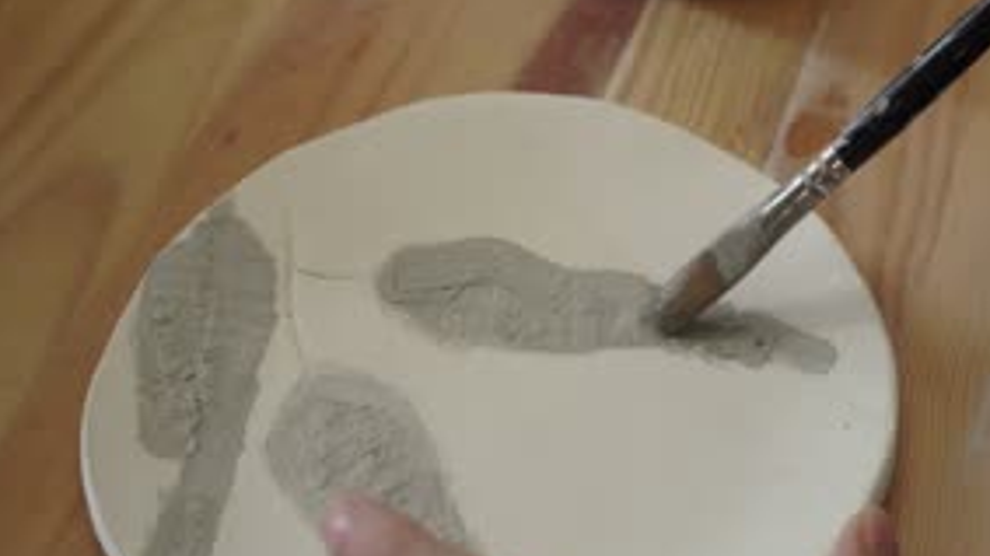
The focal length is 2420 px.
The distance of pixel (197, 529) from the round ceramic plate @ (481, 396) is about 8 centimeters.
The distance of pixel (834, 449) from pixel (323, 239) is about 15 centimeters.
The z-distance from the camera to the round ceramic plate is 61 centimeters.
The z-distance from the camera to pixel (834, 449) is 61 centimeters.
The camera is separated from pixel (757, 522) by 59 centimeters.
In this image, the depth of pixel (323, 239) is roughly 64 centimeters.
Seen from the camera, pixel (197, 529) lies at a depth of 58 centimeters.
